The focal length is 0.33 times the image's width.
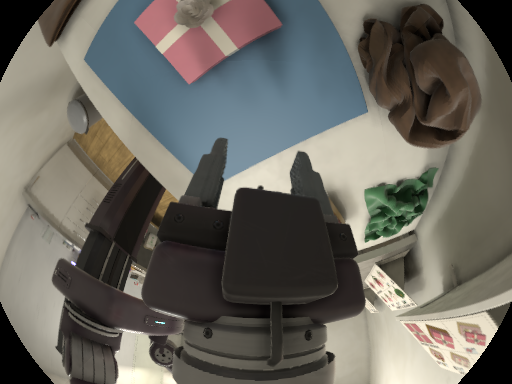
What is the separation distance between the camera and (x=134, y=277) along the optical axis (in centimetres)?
153.2

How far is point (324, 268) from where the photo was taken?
40mm

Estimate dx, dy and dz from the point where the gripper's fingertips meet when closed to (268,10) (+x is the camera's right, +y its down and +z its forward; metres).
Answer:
(0.009, -0.158, -0.053)

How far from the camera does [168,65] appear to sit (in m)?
0.160

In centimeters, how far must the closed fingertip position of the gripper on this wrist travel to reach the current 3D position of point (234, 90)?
11.3

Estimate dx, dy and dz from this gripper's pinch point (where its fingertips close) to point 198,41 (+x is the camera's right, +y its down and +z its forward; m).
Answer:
(-0.070, -0.137, -0.027)

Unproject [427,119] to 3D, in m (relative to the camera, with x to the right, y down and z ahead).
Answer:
(0.189, -0.080, 0.102)

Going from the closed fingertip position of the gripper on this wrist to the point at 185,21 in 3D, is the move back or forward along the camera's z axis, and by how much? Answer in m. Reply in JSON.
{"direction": "back", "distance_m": 0.059}

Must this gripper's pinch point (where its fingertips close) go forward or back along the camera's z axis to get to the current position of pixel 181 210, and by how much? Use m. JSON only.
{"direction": "back", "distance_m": 0.084}

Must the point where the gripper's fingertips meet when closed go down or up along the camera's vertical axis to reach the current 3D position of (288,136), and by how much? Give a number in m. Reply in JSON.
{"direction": "up", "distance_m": 0.051}

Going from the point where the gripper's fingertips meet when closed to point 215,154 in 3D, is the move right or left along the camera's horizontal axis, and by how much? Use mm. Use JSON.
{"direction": "left", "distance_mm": 35}

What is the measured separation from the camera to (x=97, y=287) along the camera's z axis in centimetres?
16.4

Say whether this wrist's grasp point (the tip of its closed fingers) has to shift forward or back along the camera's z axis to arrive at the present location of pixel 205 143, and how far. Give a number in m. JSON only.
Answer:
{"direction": "forward", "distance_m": 0.099}

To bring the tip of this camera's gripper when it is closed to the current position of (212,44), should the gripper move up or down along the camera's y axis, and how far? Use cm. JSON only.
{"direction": "up", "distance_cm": 13.2}

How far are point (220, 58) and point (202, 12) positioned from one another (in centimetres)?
6.3

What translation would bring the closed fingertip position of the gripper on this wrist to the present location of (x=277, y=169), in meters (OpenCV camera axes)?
(0.034, -0.007, 0.144)

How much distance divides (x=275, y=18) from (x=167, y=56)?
0.132 meters

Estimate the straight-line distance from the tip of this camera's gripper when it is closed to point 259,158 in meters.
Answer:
0.120

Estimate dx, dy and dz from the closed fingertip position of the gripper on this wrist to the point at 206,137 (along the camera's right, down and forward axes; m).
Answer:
(-0.082, -0.052, 0.091)

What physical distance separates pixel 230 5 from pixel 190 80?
10.5cm
